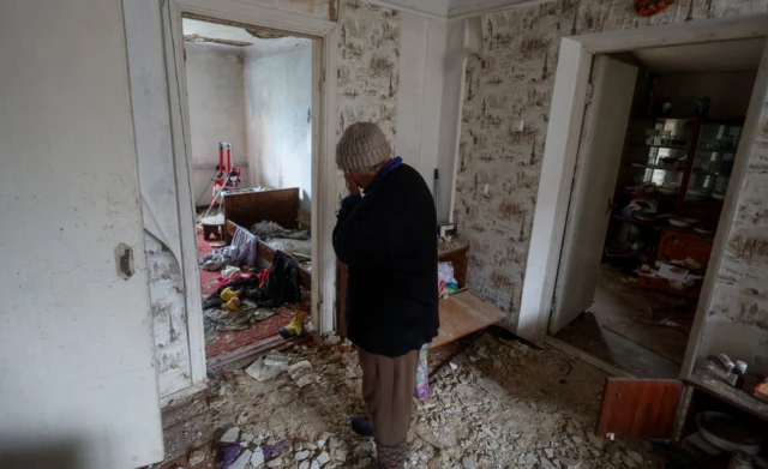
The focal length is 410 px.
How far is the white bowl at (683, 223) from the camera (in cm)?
425.8
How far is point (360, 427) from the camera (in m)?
2.090
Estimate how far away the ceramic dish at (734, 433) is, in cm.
190.1
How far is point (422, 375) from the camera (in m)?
2.330
